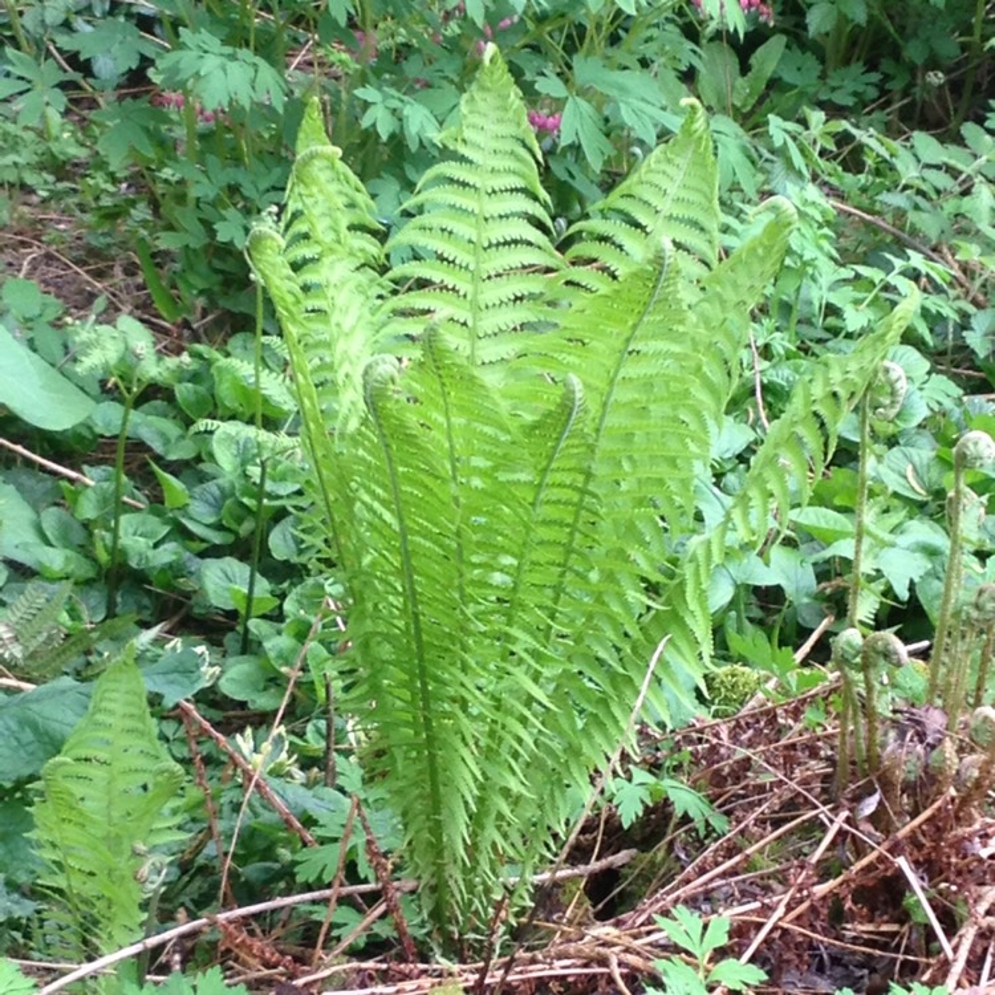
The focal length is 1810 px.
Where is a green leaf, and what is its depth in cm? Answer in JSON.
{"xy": [105, 813], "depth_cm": 148.8}
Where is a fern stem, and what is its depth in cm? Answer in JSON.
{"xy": [423, 683], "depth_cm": 144.9}
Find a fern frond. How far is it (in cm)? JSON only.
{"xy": [418, 633], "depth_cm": 143.1}
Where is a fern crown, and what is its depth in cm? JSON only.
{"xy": [522, 464], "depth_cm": 141.5}
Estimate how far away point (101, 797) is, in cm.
148.0
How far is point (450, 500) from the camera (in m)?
1.42
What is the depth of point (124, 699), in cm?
145.0
